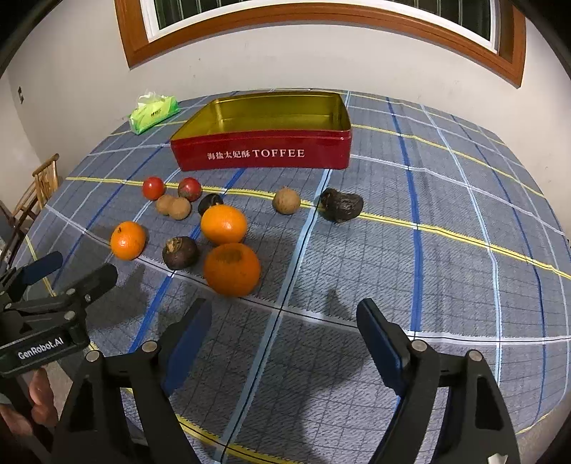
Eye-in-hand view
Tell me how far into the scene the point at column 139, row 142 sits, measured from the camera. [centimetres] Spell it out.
Thirty-nine centimetres
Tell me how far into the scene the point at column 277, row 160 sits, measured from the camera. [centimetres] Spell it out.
Twenty-five centimetres
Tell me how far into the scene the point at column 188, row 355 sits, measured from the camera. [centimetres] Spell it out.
Eight centimetres
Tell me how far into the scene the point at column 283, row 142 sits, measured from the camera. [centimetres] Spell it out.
Twenty-three centimetres
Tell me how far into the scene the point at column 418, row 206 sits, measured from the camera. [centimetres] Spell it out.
Twenty-one centimetres
